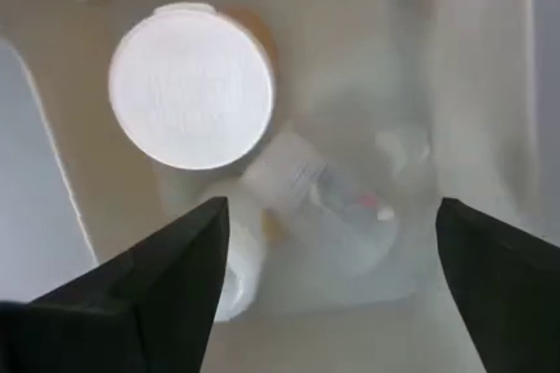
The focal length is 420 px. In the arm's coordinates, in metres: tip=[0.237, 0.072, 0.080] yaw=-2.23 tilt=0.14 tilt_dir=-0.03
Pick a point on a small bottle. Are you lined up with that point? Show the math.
Small bottle: at (311, 185)
Spot straight below the gripper: (334, 141)
Gap right in the picture ≈ -0.010 m
Gap up in the picture ≈ -0.022 m
Picture right, in the arm's axes = (cos(yaw), sin(yaw)) = (cos(-2.23), sin(-2.23)) = (-0.612, -0.790)
Picture up, in the arm's axes = (-sin(yaw), cos(yaw)) = (0.790, -0.612)
Move = gap right * picture right + gap up * picture up = -0.010 * (-0.612, -0.790) + (-0.022) * (0.790, -0.612) = (-0.011, 0.021) m
Goal = tip + move = (0.237, 0.072) + (-0.011, 0.021) = (0.226, 0.093) m
Length of the move = sqrt((-0.011)^2 + 0.021^2) = 0.024 m
Lined up (within 0.02 m)? 0.024 >= 0.02, so no
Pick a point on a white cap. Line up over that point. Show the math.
White cap: at (192, 86)
Spot straight below the gripper: (334, 141)
Gap right in the picture ≈ -0.042 m
Gap up in the picture ≈ 0.031 m
Picture right, in the arm's axes = (cos(yaw), sin(yaw)) = (cos(-2.23), sin(-2.23)) = (-0.612, -0.790)
Picture up, in the arm's axes = (-sin(yaw), cos(yaw)) = (0.790, -0.612)
Move = gap right * picture right + gap up * picture up = -0.042 * (-0.612, -0.790) + 0.031 * (0.790, -0.612) = (0.050, 0.014) m
Goal = tip + move = (0.237, 0.072) + (0.050, 0.014) = (0.287, 0.086) m
Length of the move = sqrt(0.050^2 + 0.014^2) = 0.052 m
Lined up before the move (within 0.02 m)? 0.052 >= 0.02, so no
